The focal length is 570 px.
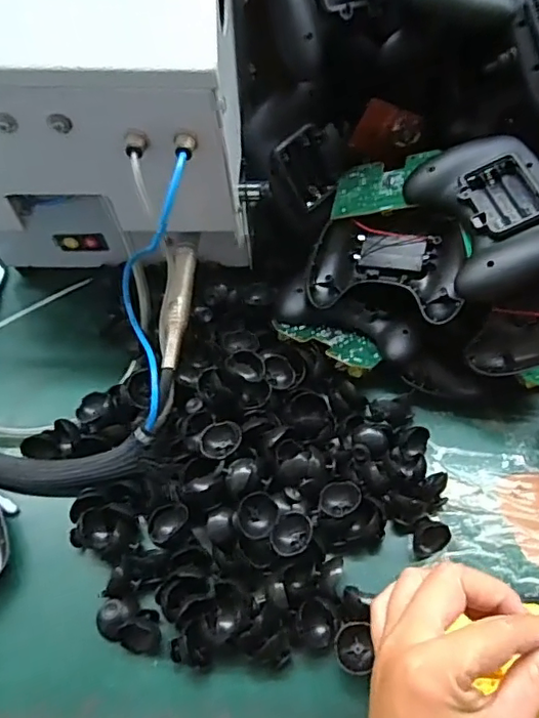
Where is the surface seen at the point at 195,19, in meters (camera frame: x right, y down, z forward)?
(-0.039, -0.187, 0.324)

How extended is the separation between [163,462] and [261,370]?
0.306 ft

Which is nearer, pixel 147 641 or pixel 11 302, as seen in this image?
pixel 147 641

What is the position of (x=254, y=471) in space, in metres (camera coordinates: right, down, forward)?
(-0.008, 0.073, 0.370)

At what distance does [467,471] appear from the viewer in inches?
15.85

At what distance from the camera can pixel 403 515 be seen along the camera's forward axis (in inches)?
15.00

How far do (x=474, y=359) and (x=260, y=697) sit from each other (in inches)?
10.35

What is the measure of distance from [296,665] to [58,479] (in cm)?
20.4

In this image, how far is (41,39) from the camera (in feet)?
1.096

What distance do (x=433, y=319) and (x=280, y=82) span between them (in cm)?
20.6

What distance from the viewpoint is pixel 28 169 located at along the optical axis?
0.391m

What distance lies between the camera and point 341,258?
450mm

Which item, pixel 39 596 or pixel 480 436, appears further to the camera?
pixel 480 436

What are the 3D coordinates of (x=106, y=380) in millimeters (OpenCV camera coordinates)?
(-127, 18, 475)

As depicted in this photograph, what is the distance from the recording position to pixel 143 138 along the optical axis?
13.97 inches

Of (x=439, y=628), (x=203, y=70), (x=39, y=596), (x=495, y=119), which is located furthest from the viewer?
(x=495, y=119)

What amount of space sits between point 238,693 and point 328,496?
0.126 m

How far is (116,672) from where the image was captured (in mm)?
348

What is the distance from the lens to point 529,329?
15.41 inches

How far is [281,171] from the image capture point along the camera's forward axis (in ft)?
1.446

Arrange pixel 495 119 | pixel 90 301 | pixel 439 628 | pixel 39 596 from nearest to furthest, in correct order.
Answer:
pixel 439 628 → pixel 39 596 → pixel 495 119 → pixel 90 301

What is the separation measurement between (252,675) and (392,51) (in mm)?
428

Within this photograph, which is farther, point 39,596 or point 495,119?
point 495,119
